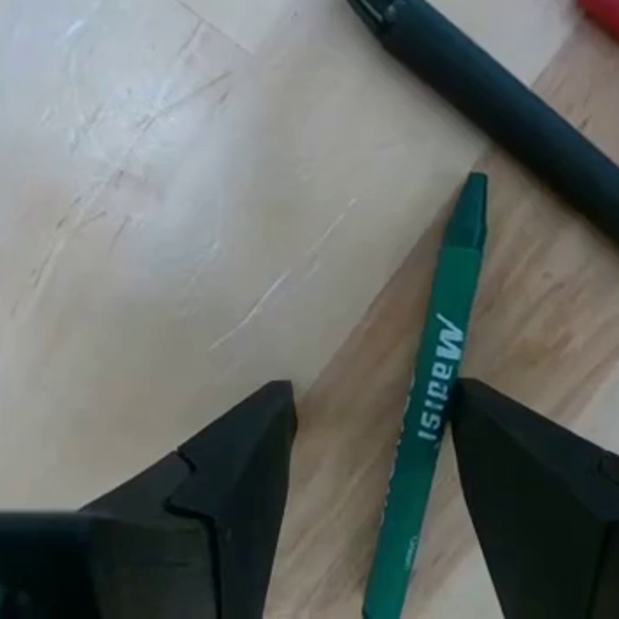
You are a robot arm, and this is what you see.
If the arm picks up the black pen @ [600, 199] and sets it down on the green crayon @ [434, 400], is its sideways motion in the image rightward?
no

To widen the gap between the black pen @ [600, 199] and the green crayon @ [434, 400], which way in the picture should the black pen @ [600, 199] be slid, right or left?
right

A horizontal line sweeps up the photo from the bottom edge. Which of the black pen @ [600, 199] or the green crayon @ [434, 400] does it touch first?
the green crayon

